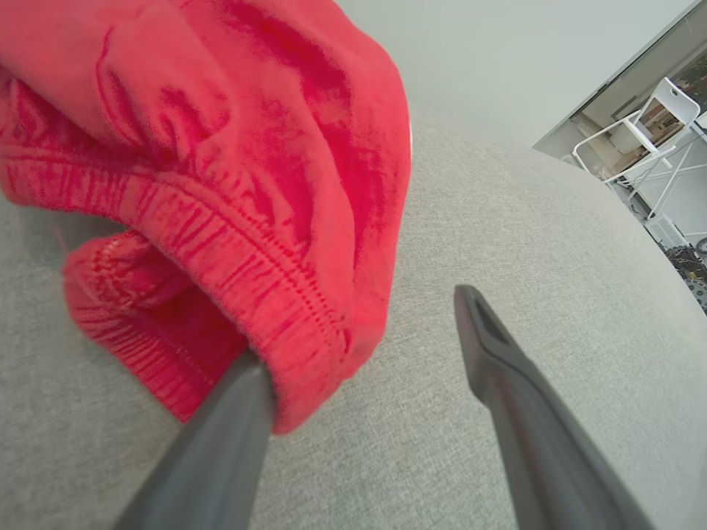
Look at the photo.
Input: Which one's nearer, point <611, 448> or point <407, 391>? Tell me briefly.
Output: Closer: point <407, 391>
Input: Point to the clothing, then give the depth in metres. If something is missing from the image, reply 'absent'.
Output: <193, 147>, 0.09 meters
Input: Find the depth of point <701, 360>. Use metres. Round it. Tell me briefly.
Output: 0.46 meters.
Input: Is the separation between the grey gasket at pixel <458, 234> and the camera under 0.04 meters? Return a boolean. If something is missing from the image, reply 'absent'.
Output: absent
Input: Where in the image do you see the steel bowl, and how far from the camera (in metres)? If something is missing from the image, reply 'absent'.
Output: absent
